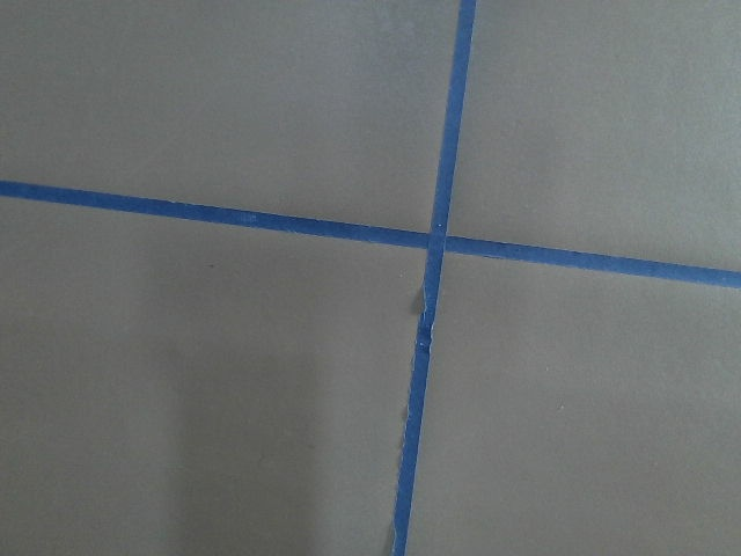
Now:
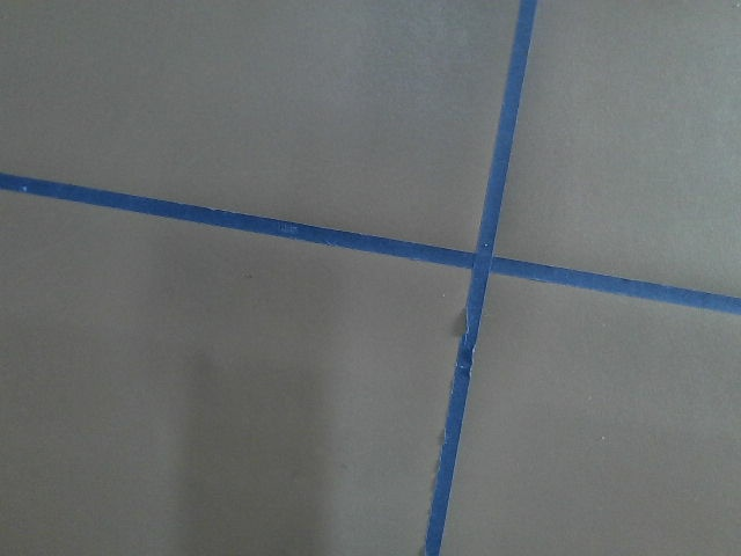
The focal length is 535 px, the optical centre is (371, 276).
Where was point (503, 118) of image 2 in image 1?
[450, 103]
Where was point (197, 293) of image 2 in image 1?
[162, 284]
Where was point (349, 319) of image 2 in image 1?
[310, 302]
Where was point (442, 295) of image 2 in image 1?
[400, 276]
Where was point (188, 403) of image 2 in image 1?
[157, 392]
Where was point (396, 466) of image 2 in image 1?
[362, 443]
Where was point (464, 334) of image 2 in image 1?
[423, 312]
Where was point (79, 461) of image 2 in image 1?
[53, 453]
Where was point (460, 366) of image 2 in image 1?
[419, 344]
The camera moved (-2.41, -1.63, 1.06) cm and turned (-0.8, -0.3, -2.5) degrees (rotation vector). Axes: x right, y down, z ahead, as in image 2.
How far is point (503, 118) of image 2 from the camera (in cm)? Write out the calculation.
Same point in image 1: (450, 103)
Lens distortion: small
Without the rotation = (450, 103) rotated by (0.8, 0.3, 2.5) degrees = (461, 98)
Disparity in x = 461 − 503 = -42 px
Pixels from centre = 461 − 371 = 90 px
Depth = (focal length × move right − pixels from centre × move ahead) ÷ disparity = (535 × (-2.41) − 90 × 1.06) ÷ (-42) = (-1289.35 − 95.4) ÷ (-42) = -1384.75 ÷ (-42) = 33.0 cm
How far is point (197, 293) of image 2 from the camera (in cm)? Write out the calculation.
Same point in image 1: (162, 284)
Lens distortion: small
Without the rotation = (162, 284) rotated by (0.8, 0.3, 2.5) degrees = (165, 267)
Disparity in x = 165 − 197 = -32 px
Pixels from centre = 165 − 371 = -206 px
Depth = (focal length × move right − pixels from centre × move ahead) ÷ disparity = (535 × (-2.41) − (-206) × 1.06) ÷ (-32) = (-1289.35 − (-218.36)) ÷ (-32) = -1070.99 ÷ (-32) = 33.5 cm
